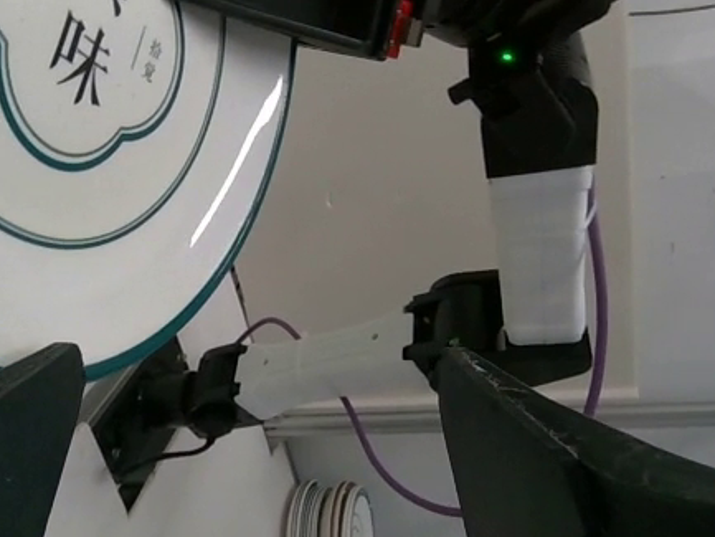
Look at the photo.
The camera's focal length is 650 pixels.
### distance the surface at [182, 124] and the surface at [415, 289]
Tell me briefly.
The surface at [182, 124] and the surface at [415, 289] are 0.767 m apart.

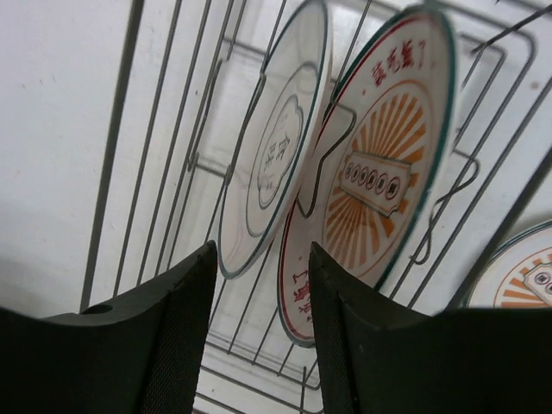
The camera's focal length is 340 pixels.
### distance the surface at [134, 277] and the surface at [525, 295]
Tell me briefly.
The surface at [134, 277] and the surface at [525, 295] are 0.411 m apart.

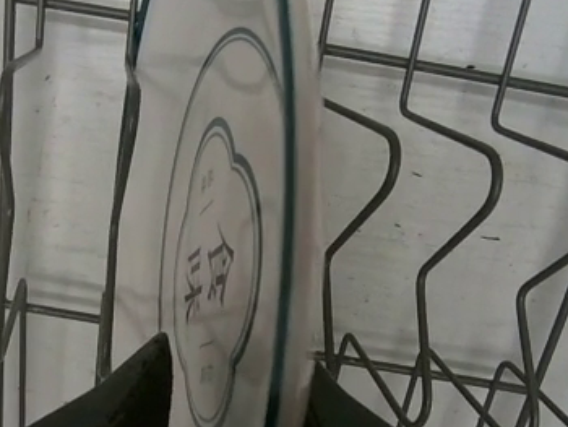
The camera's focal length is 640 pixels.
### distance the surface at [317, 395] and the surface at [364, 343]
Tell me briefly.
The surface at [317, 395] and the surface at [364, 343] are 0.162 m apart.

